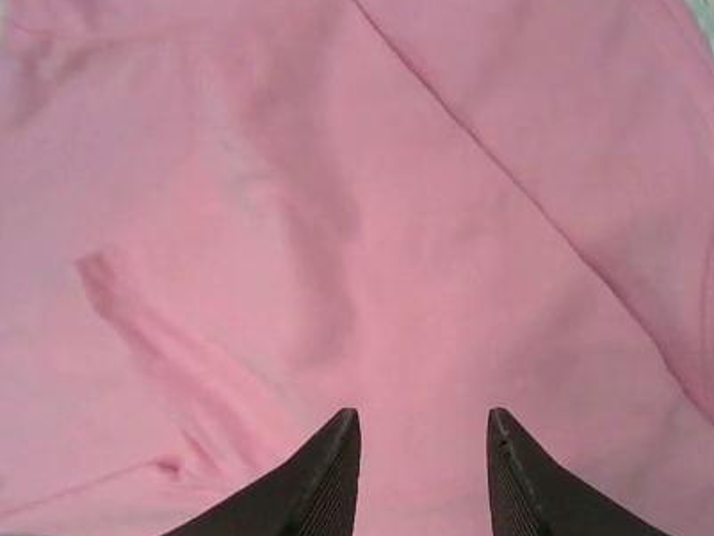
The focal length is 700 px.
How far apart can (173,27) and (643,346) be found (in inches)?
8.29

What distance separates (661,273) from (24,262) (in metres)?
0.28

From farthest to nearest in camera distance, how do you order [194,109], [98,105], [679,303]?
[98,105] > [194,109] > [679,303]

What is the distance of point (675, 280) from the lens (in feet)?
0.68

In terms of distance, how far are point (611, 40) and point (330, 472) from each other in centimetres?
16.4

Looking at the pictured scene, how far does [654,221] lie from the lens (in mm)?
207

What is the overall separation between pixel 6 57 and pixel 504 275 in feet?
0.80

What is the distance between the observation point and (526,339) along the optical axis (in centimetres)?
23.1

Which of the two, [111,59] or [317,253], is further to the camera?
[111,59]

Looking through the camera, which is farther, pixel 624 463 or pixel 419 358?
pixel 419 358

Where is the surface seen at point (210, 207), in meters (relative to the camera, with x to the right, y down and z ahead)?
(-0.057, -0.023, 0.287)

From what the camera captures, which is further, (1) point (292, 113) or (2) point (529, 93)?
(1) point (292, 113)

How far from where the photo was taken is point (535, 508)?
3.41 inches

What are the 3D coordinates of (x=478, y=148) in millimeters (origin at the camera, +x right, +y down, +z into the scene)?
(40, -39, 229)

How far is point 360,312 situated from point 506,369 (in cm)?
5.9

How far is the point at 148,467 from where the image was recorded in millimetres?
327

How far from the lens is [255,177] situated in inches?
10.83

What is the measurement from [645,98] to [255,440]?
198mm

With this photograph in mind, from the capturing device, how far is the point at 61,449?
0.35 metres

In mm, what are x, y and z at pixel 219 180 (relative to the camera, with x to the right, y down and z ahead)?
(-53, -33, 284)

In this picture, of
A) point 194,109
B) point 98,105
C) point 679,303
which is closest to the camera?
point 679,303

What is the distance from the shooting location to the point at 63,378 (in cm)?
34.4

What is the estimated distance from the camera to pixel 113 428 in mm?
333
